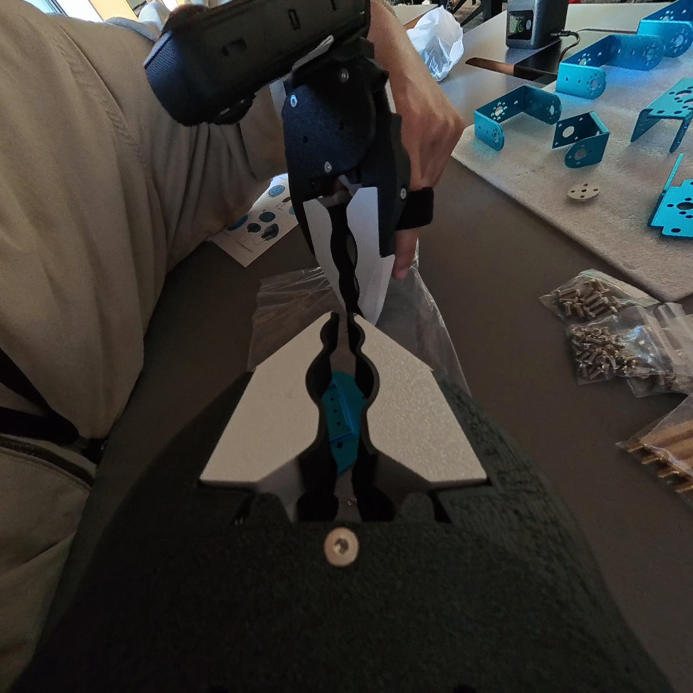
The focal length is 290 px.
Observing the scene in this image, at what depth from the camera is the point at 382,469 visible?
0.228 ft

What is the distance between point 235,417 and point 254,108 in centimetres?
34.4

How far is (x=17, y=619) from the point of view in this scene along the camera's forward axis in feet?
0.598

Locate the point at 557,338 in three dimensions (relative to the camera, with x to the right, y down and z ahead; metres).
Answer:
(0.130, -0.005, 0.179)

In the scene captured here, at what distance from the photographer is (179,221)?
368 millimetres

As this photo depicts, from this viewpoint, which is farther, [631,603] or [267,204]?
[267,204]

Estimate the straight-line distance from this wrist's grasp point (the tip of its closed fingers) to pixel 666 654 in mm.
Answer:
176

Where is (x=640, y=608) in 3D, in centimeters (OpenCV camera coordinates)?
(11.2, 10.0, 11.1)

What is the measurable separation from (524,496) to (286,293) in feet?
0.922

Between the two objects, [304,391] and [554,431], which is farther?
[554,431]

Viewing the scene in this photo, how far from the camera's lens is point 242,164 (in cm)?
34.7

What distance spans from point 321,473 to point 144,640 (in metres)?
0.044

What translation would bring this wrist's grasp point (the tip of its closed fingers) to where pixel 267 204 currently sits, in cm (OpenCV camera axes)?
(-12.4, -21.0, 30.7)

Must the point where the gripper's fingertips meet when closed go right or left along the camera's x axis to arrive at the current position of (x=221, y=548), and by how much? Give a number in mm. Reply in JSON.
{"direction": "left", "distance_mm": 20}

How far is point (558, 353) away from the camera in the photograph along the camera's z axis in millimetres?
174

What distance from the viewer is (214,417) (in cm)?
7.9

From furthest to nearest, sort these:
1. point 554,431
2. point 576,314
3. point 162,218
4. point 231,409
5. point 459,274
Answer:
1. point 162,218
2. point 459,274
3. point 576,314
4. point 554,431
5. point 231,409

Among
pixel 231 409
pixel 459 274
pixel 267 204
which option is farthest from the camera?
pixel 267 204

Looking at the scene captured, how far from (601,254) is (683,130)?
12.4 centimetres

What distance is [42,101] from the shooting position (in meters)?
0.225

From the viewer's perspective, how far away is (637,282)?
181 mm

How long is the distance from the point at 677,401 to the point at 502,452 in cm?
14.2

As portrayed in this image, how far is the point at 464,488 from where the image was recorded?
6.3cm

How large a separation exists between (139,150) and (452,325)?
342 millimetres

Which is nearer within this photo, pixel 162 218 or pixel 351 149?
pixel 351 149

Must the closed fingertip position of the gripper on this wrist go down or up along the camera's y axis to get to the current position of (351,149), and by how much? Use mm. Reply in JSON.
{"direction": "up", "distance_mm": 95}

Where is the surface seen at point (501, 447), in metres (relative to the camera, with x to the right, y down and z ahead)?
(0.038, 0.024, 0.071)
